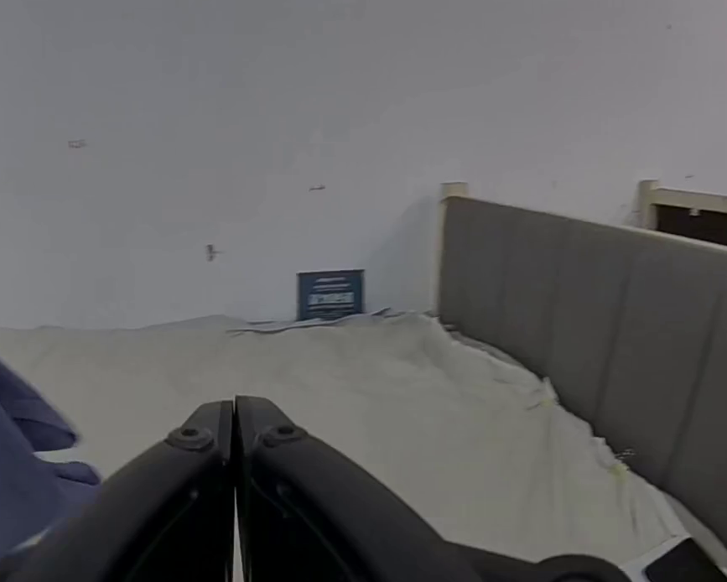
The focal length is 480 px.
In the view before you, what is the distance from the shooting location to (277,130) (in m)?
1.118

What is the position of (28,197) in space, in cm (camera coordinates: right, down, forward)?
(-83.5, -21.1, 97.5)

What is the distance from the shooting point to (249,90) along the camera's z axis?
1.071 metres

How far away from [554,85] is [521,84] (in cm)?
12.8

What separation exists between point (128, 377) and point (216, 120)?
0.648 m

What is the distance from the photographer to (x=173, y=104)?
3.364 feet

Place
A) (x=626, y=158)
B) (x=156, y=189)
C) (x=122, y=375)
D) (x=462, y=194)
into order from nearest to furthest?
(x=122, y=375)
(x=156, y=189)
(x=462, y=194)
(x=626, y=158)

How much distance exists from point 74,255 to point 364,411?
32.61 inches

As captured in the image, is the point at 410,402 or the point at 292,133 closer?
the point at 410,402

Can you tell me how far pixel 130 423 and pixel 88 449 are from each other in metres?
0.091

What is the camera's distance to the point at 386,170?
4.030 ft

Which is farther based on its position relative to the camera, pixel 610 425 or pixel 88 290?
pixel 88 290

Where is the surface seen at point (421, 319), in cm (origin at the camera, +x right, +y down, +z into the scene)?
(14.2, 7.0, 117.2)

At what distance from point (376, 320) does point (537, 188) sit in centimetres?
64.4

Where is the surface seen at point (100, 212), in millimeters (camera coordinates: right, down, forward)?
(-648, -180, 1042)

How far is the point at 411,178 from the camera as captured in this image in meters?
1.254

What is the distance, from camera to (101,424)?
65.4 cm

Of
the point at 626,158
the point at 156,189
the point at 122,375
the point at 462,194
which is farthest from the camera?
the point at 626,158

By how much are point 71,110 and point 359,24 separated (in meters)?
0.779

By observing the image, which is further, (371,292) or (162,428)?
(371,292)

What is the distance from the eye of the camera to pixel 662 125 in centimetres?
149.2

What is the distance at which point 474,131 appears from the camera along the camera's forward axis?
1273 millimetres

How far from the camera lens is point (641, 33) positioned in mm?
1379
